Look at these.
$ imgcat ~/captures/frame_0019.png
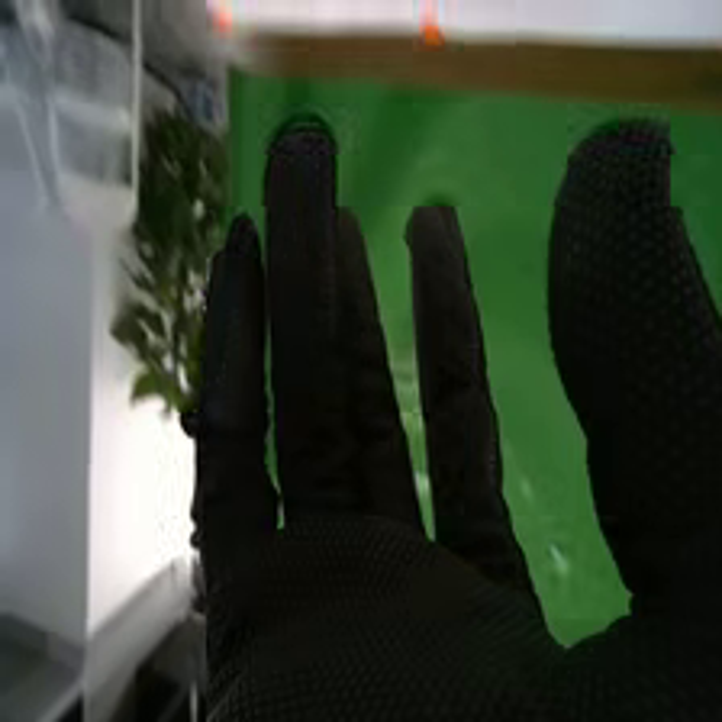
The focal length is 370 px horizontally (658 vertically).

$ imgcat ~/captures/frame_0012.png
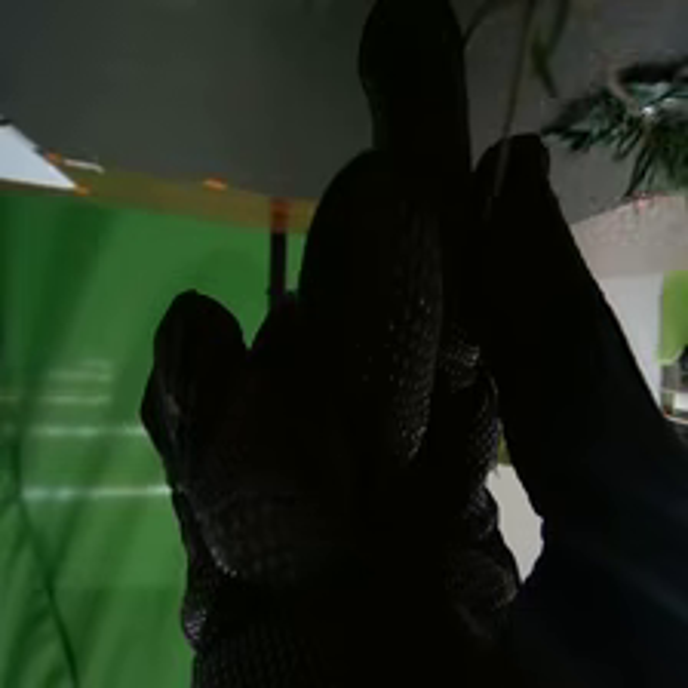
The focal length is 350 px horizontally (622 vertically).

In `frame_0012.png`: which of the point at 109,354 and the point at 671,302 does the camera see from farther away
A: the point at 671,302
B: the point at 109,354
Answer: A
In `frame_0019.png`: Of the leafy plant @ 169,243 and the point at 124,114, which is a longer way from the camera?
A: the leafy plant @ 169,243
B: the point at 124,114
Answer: A
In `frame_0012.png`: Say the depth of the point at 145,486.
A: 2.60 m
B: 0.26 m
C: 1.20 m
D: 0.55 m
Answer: C
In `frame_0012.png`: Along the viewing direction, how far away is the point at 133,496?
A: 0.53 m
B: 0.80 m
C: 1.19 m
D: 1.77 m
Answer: C
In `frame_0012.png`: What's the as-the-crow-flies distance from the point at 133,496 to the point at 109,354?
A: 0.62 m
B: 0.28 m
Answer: B
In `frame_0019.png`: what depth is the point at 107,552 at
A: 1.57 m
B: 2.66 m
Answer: B
